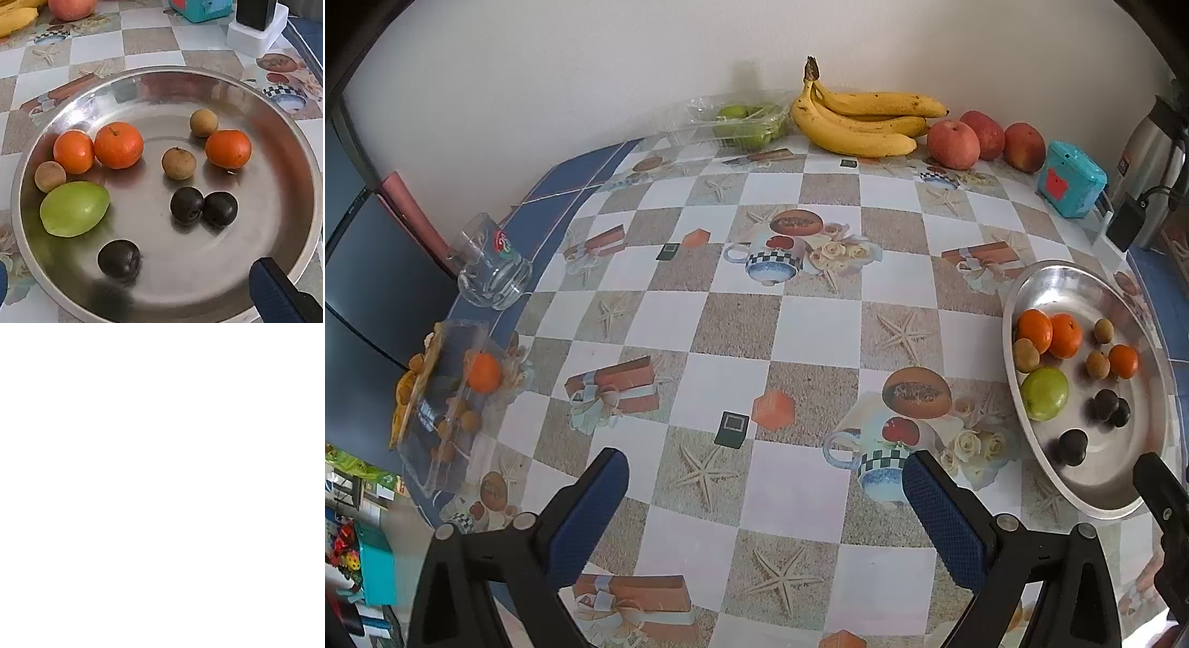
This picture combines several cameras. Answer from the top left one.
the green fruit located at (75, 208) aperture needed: 54 mm
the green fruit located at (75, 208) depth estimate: 215 mm
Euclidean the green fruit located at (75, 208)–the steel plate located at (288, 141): 177 mm
